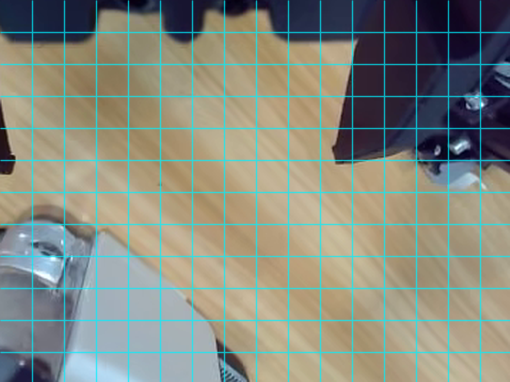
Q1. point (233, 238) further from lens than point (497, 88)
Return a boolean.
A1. true

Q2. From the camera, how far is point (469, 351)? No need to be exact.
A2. It's about 58cm away.

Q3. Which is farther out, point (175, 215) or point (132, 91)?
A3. Point (175, 215) is more distant.

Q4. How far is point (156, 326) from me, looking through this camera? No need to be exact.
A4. Close to 39cm.

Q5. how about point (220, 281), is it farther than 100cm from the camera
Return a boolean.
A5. false

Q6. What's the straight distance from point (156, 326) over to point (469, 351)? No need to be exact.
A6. I get 40cm.

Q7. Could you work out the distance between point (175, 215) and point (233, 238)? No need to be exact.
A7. That's roughly 7cm.

